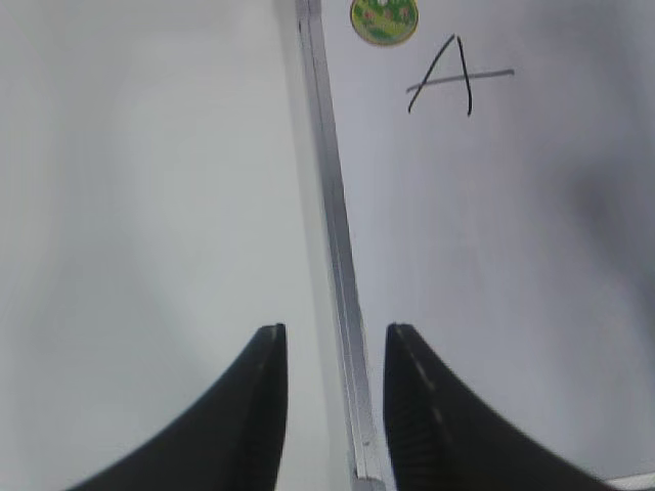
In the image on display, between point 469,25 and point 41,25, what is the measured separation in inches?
13.96

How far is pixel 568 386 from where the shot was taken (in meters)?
0.384

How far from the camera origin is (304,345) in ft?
1.273

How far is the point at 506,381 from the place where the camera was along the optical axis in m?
0.383

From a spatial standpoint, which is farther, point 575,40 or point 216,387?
point 575,40

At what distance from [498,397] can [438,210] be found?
5.88 inches

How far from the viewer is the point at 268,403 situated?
0.302 feet

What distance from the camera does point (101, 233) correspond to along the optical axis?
395mm

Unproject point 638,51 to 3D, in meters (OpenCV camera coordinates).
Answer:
(0.256, -0.150, 0.422)

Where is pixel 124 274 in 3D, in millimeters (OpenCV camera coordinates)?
(-160, 34, 392)

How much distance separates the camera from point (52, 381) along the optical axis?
380 millimetres

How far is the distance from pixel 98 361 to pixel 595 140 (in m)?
0.428

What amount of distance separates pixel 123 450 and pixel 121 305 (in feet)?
0.349

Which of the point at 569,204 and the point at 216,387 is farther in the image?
the point at 569,204

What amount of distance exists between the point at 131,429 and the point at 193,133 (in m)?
0.232

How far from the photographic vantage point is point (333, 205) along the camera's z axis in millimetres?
403

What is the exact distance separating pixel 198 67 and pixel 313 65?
0.095 meters

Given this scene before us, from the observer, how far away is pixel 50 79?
411mm

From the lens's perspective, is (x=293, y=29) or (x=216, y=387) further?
(x=293, y=29)

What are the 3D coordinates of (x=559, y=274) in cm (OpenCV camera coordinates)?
(18.0, 3.4, 39.7)

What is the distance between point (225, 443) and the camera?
7.2cm
